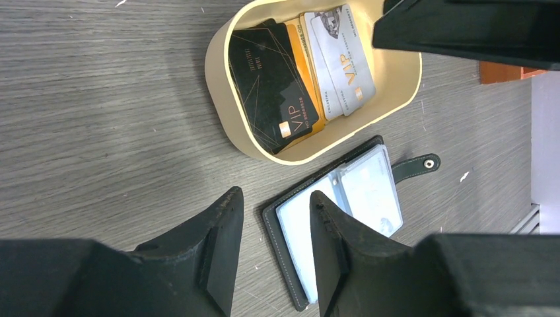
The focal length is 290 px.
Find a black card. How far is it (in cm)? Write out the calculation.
Position in the image: (280, 112)
Endpoints: (250, 29), (291, 141)
Apparent size = √((291 - 250)² + (141 - 29)²) = 119 px
True size ≈ 8.5 cm
Depth = focal length × true size / apparent size = 290 × 8.5 / 119 = 20.7 cm
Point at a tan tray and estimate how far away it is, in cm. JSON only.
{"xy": [395, 65], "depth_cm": 27.7}
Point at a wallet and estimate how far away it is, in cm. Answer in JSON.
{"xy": [424, 164], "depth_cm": 30.7}
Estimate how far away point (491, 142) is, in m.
0.453
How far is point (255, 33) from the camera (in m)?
0.197
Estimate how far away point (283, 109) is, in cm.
21.4
